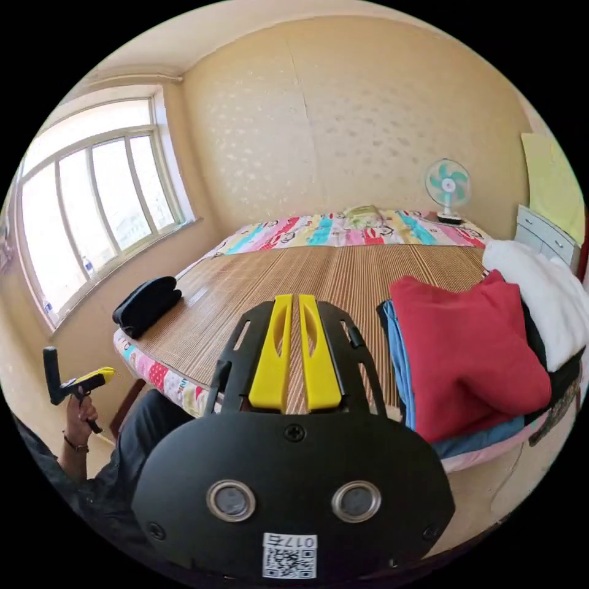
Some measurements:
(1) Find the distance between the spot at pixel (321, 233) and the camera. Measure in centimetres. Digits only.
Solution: 126.7
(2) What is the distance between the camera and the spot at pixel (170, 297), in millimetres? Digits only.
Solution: 868
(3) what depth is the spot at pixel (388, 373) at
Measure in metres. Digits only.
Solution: 0.356
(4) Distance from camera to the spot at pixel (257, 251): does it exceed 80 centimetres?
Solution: yes
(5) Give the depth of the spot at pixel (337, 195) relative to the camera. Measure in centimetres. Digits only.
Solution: 154.5
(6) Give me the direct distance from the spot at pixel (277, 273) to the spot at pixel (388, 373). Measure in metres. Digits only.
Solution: 0.687
